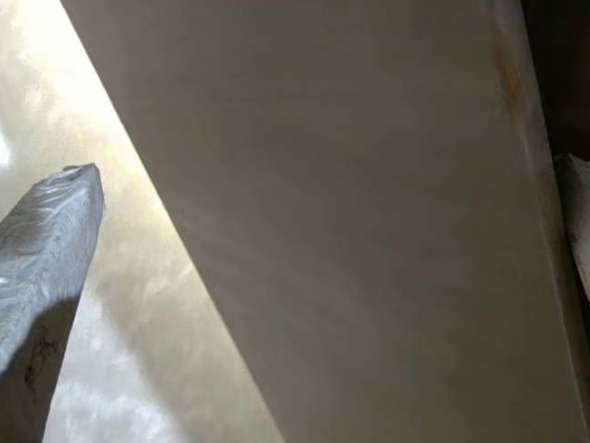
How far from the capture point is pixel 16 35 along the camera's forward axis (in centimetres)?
41.3

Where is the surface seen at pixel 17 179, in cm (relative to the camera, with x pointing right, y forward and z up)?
(-21.4, 43.8, 3.2)

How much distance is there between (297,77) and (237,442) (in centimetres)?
53.2

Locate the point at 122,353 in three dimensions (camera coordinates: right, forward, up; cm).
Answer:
(-15.5, 51.3, -11.9)

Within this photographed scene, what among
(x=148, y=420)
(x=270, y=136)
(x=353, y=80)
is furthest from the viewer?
(x=148, y=420)

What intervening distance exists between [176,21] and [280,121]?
0.047 meters

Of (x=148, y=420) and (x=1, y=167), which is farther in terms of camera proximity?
(x=148, y=420)

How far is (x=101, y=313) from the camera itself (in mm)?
497

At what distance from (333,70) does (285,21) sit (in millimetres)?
17

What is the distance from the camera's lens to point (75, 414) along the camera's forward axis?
1.663ft

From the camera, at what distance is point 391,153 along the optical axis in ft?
0.430

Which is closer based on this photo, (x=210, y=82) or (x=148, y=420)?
(x=210, y=82)

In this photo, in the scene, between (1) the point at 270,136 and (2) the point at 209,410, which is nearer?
(1) the point at 270,136

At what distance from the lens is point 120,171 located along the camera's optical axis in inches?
18.69

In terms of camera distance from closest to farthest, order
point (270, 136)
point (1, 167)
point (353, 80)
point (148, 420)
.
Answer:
1. point (353, 80)
2. point (270, 136)
3. point (1, 167)
4. point (148, 420)

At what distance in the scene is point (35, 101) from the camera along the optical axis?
0.430 meters

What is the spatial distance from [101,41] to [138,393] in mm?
396

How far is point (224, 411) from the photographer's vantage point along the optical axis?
22.90 inches

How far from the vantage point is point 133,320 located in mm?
510

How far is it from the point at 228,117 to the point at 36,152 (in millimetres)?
320

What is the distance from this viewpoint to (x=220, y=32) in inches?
6.15

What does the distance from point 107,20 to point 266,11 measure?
0.091 m

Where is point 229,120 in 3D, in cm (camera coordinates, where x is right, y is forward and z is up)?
(-2.0, 17.5, 3.0)
